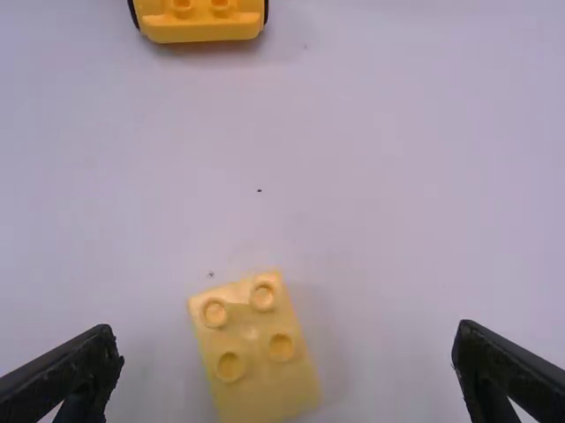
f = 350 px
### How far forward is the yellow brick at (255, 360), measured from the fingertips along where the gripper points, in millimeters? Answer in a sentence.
Looking down the gripper's axis, the fingertips are behind the yellow brick at (255, 360) by 5 mm.

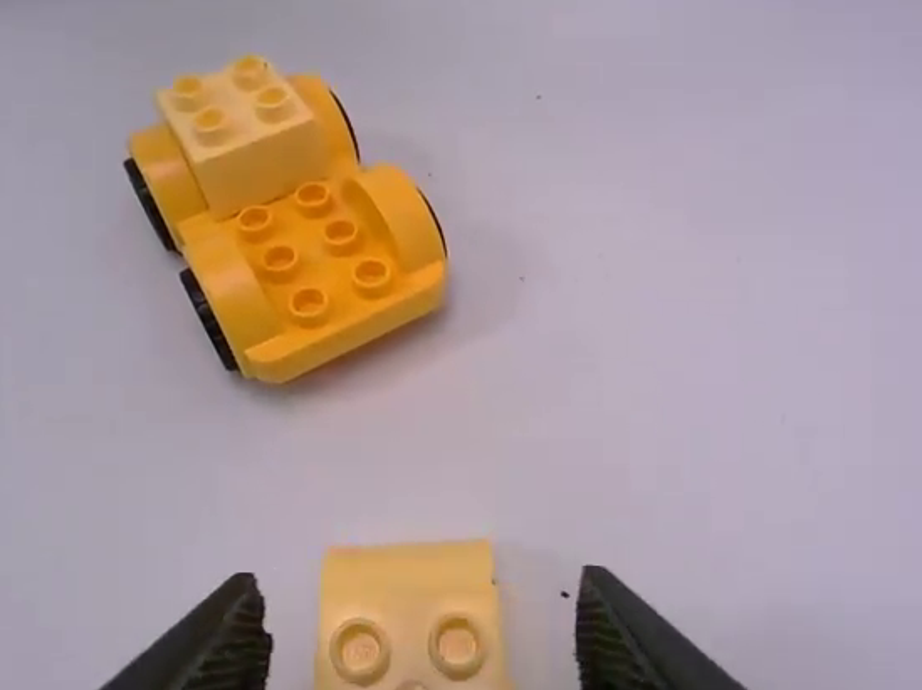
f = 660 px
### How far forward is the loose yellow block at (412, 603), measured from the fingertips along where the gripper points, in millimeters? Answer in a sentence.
Looking down the gripper's axis, the fingertips are behind the loose yellow block at (412, 603) by 11 mm.

